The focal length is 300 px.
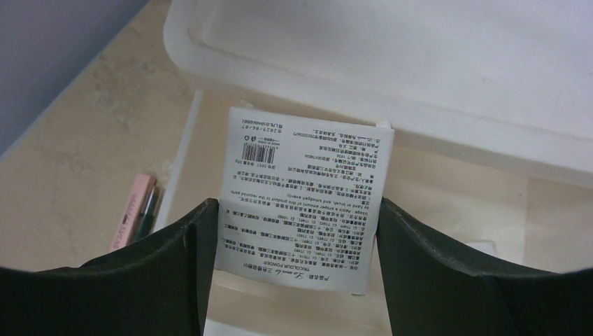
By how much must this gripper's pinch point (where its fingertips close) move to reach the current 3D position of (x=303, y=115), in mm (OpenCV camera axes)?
(2, -46, 12)

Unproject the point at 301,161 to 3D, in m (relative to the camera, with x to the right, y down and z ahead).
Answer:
(0.000, -0.005, 0.136)

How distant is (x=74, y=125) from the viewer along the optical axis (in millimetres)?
429

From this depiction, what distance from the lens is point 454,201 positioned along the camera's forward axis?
223 mm

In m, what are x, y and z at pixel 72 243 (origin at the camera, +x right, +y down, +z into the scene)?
(-0.296, 0.091, 0.387)

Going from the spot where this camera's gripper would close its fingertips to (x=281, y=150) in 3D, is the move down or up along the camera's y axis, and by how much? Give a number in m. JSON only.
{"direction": "up", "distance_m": 0.026}

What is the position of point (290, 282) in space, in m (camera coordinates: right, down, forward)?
(-0.005, 0.048, 0.134)

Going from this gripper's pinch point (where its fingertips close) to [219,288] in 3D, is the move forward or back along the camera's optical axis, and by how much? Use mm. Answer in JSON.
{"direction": "forward", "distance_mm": 79}

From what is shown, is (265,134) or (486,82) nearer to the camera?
(265,134)

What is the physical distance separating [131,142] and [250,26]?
32.6 cm

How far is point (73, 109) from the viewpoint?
0.44 m

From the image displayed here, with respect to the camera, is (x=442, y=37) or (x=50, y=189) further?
(x=50, y=189)

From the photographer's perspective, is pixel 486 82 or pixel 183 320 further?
pixel 486 82

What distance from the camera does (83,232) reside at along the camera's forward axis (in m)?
0.39

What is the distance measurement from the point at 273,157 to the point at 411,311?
8.1cm

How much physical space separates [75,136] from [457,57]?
1.580 ft

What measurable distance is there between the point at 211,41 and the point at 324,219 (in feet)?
0.38

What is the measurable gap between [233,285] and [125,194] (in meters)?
0.25

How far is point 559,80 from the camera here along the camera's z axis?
0.16m

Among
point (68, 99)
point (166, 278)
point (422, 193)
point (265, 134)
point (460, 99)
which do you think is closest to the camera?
point (166, 278)

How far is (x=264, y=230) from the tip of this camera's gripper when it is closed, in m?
0.02

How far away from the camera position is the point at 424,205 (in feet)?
0.74

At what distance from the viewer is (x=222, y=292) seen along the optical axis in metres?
0.22

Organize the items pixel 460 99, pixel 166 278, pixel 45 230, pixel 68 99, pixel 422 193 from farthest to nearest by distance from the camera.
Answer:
pixel 68 99
pixel 45 230
pixel 422 193
pixel 460 99
pixel 166 278

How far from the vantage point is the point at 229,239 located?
13.7 centimetres

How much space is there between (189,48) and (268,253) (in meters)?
0.11

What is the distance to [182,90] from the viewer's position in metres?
0.44
